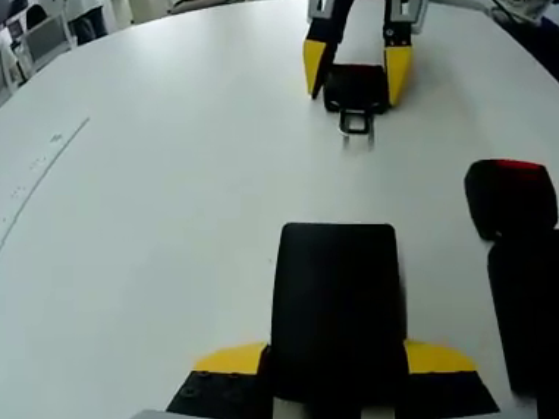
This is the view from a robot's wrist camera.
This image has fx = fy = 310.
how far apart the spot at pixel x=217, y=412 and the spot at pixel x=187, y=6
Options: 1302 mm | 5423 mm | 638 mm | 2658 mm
2658 mm
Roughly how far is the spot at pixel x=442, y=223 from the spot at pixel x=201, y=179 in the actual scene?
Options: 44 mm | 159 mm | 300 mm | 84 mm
159 mm
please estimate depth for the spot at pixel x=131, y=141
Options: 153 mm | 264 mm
264 mm
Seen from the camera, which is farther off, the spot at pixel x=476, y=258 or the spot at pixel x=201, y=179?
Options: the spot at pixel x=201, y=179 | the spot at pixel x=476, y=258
the spot at pixel x=201, y=179
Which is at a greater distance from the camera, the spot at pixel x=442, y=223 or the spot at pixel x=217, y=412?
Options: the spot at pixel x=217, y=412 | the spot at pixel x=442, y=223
the spot at pixel x=442, y=223
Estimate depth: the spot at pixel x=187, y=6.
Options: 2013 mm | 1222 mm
2013 mm
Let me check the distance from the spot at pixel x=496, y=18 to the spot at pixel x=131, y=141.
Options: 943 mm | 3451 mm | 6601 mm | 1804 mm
1804 mm
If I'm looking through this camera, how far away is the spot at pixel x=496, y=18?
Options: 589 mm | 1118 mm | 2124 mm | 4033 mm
1118 mm
